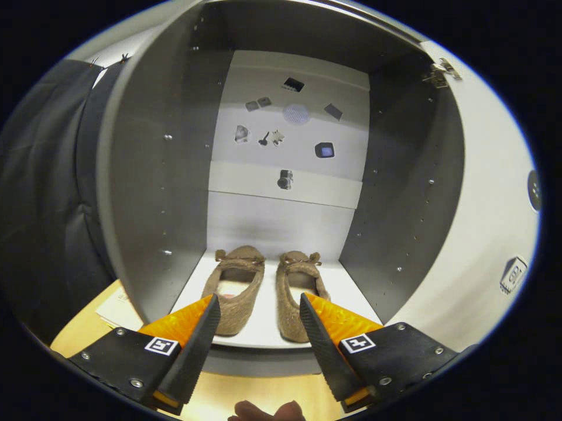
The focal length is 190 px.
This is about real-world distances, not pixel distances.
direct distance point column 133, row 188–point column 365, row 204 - 0.405 meters
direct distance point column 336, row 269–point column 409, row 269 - 0.220 meters
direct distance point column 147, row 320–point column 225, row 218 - 0.292 meters
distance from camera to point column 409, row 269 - 0.219 meters
